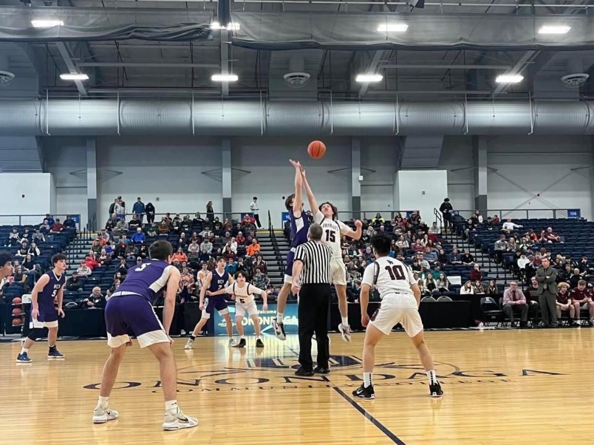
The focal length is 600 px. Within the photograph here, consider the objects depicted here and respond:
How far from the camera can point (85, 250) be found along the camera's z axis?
85.2ft

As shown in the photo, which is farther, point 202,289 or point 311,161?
point 311,161

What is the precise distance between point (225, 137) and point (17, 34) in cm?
1173

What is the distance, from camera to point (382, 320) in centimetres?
659

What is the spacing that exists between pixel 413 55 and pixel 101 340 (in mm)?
20656

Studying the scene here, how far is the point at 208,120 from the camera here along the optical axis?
27.1 metres

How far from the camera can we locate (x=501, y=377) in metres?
8.20

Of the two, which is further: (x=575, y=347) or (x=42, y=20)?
(x=42, y=20)

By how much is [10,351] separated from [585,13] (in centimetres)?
2534

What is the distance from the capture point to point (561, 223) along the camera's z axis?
28672mm

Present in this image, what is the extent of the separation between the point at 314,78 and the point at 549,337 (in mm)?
18378

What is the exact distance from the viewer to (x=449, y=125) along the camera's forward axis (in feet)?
92.1

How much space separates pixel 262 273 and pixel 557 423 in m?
15.1

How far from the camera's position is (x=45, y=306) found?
38.0 ft

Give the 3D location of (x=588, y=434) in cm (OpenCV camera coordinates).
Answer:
(246, 179, 504)

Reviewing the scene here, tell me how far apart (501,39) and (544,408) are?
59.9 feet

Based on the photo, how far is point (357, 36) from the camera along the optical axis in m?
21.1

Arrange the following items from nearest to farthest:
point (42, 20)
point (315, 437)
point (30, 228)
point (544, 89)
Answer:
point (315, 437) → point (42, 20) → point (30, 228) → point (544, 89)

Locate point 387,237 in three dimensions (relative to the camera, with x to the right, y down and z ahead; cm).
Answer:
(104, 18, 684)

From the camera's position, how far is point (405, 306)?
6598 mm

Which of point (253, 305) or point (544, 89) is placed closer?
point (253, 305)

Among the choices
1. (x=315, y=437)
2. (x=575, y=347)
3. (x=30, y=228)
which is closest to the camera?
(x=315, y=437)

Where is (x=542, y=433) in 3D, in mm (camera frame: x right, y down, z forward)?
(2104, 1810, 5105)
